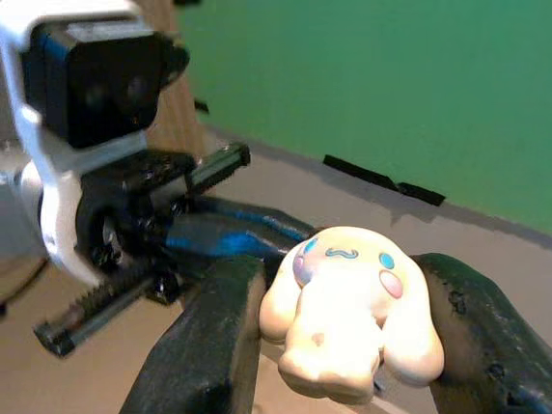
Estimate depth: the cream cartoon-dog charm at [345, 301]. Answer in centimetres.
8.0 centimetres

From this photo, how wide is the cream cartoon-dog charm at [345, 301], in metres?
0.038 metres

